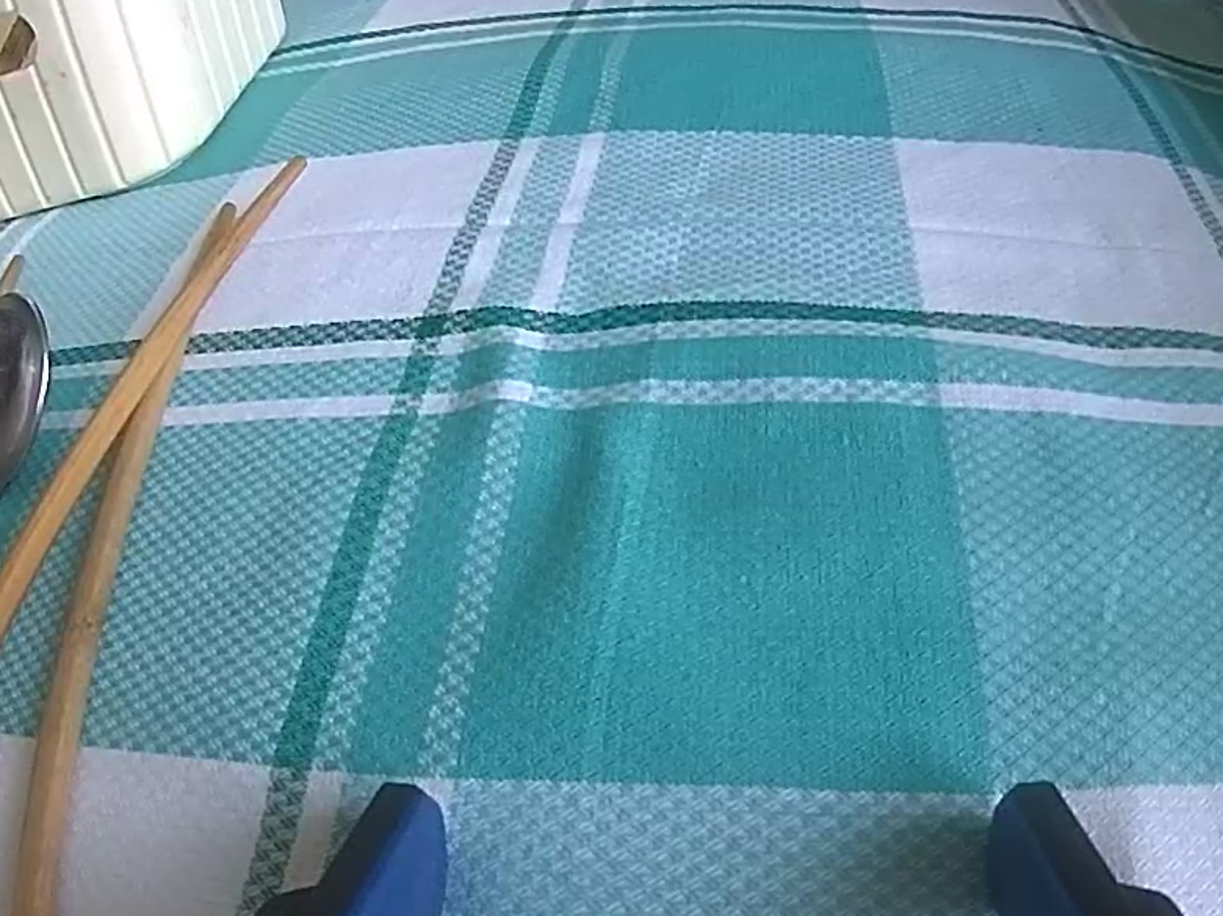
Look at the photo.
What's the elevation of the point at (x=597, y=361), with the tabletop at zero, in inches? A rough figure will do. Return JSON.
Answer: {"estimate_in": 0}
